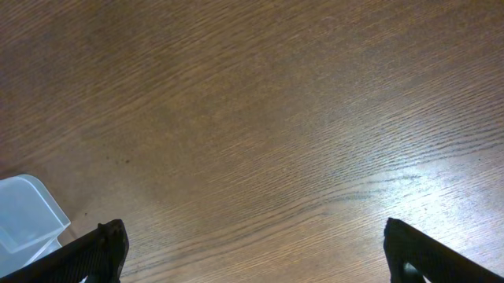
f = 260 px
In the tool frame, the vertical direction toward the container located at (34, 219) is down.
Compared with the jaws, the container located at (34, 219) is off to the left.
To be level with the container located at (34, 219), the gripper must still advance 0.136 m.
